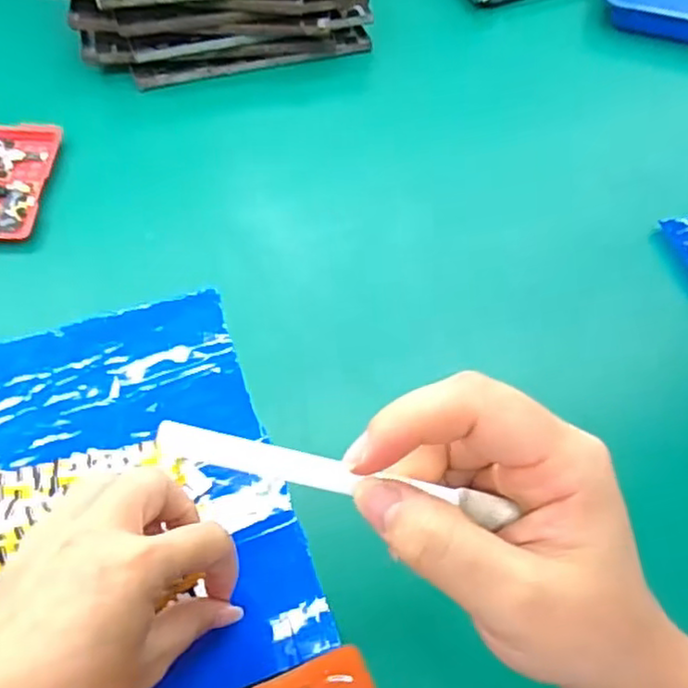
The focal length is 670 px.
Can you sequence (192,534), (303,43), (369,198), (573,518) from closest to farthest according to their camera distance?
1. (573,518)
2. (192,534)
3. (369,198)
4. (303,43)

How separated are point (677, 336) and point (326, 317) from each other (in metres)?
0.21

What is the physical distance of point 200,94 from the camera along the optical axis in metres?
0.53

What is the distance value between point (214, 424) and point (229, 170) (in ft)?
0.64

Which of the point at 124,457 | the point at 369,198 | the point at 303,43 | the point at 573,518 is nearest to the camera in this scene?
the point at 573,518

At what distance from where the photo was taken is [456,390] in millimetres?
173

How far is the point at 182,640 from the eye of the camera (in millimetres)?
267

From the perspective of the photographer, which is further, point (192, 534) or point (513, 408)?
point (192, 534)

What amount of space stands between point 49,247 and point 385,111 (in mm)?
260

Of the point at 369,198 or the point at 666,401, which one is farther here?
the point at 369,198

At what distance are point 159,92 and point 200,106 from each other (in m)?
0.03

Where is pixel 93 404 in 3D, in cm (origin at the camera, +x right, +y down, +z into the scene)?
(-13.2, 3.5, 37.7)

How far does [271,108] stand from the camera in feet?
1.72

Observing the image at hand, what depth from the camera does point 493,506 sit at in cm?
18.5

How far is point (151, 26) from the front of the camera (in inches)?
20.40

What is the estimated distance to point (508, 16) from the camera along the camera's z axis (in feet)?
1.99

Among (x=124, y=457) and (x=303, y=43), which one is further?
(x=303, y=43)

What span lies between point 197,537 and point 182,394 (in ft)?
0.42

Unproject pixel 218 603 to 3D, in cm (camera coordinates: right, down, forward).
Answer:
(-5.5, 11.6, 29.1)

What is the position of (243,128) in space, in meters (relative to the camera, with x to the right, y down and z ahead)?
(-0.066, -0.148, 0.510)

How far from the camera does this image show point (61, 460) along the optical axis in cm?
35.8

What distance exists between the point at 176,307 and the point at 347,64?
262mm

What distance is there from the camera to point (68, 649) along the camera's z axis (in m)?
0.22
